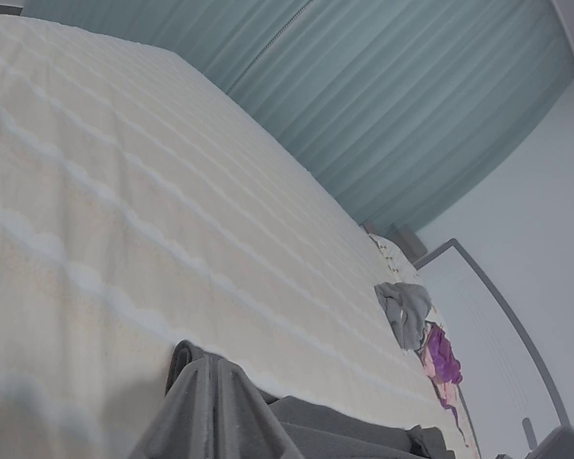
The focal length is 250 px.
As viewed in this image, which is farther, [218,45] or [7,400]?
[218,45]

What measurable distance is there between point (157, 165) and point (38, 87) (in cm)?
17.1

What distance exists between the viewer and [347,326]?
41.9cm

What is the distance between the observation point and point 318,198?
3.275 feet

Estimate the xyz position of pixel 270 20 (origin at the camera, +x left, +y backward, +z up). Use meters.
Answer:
(0.020, -1.211, 1.170)

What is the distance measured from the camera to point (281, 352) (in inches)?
9.43

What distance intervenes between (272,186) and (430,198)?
5.919 ft

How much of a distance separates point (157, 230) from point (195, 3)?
161.7cm

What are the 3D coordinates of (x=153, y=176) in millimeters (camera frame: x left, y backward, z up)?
(141, -247, 59)

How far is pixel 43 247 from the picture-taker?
0.106 meters

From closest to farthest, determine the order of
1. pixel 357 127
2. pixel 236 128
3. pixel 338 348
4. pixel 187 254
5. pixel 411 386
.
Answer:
1. pixel 187 254
2. pixel 338 348
3. pixel 411 386
4. pixel 236 128
5. pixel 357 127

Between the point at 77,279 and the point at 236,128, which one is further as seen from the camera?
the point at 236,128

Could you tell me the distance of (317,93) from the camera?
4.787 ft

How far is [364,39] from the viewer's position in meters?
1.309

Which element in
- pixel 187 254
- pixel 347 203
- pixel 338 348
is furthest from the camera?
pixel 347 203

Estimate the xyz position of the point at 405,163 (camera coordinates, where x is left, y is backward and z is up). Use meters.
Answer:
(-0.845, -1.763, 0.450)

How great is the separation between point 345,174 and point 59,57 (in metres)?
1.697

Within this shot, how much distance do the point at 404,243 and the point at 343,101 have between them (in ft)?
3.608

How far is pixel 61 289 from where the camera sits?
0.104 m

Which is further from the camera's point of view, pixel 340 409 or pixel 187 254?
pixel 340 409

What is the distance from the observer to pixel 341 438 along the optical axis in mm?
210

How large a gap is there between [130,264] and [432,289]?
182.5 cm

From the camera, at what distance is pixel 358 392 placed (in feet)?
1.026
